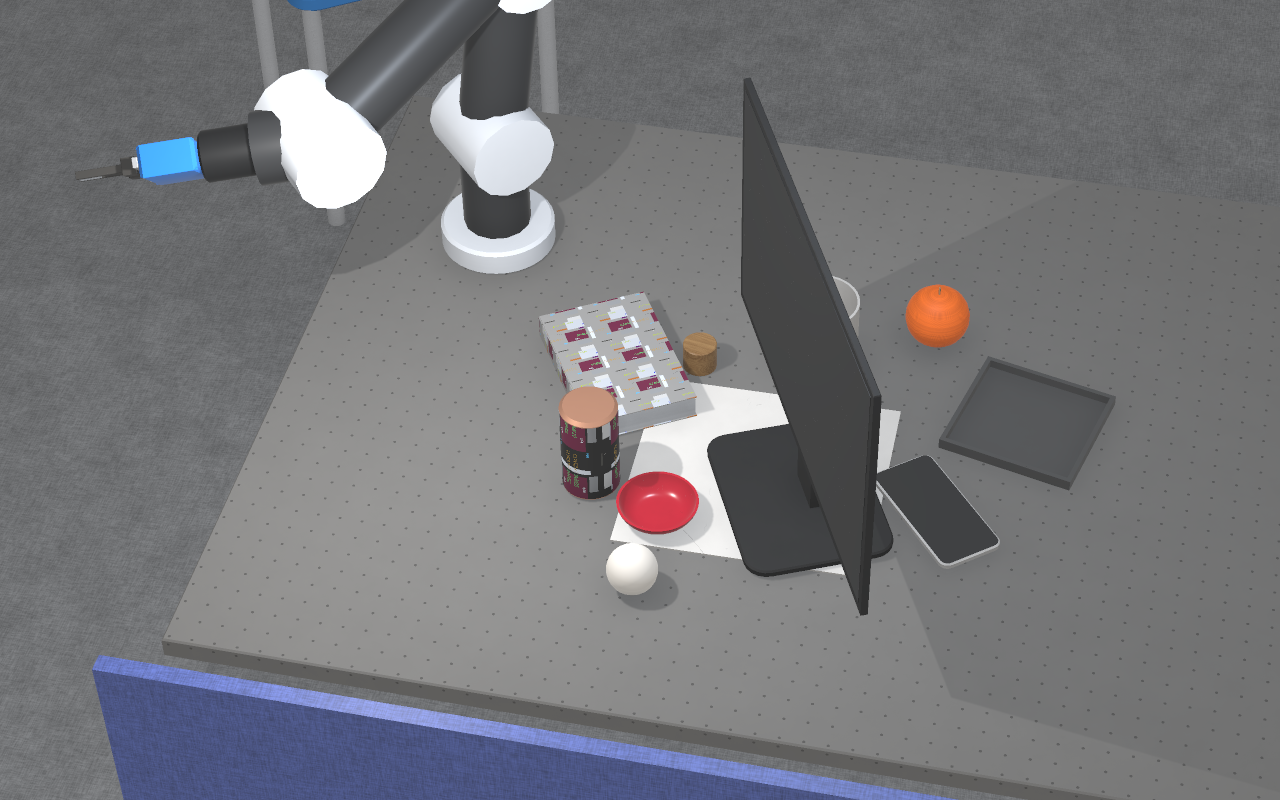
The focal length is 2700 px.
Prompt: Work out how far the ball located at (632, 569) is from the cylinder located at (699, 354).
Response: 0.36 m

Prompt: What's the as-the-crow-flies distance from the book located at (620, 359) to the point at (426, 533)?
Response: 0.33 m

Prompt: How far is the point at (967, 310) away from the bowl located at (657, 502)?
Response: 0.46 m

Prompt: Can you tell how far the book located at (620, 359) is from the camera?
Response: 3.17 m

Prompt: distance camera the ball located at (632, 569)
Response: 2.91 m

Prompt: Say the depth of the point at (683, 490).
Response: 3.04 m

